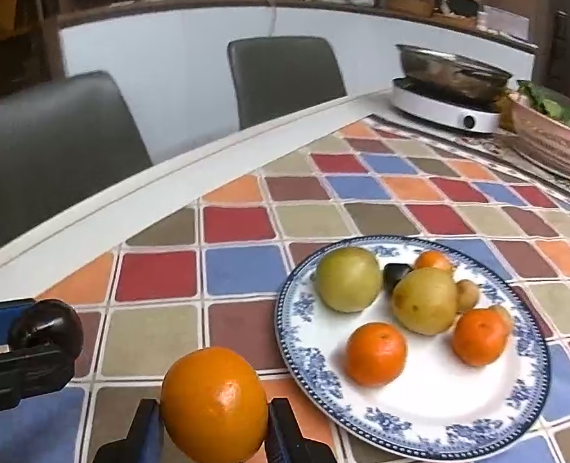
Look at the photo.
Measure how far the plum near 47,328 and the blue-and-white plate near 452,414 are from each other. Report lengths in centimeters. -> They're about 23.0 centimeters apart.
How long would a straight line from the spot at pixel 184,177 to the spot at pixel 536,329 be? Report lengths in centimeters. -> About 41.8 centimeters, straight-line.
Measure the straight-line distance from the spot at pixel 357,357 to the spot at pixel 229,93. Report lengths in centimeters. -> It comes to 119.6 centimeters.
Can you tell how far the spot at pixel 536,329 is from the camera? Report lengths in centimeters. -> It's 27.1 centimeters away.
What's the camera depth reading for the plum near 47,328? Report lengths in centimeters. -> Maybe 11.3 centimeters.
